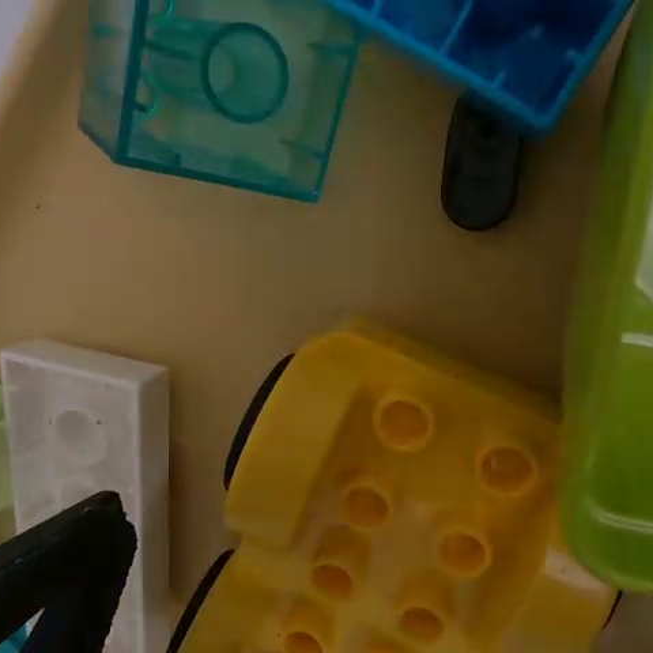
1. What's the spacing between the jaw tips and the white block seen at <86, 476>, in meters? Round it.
0.06 m
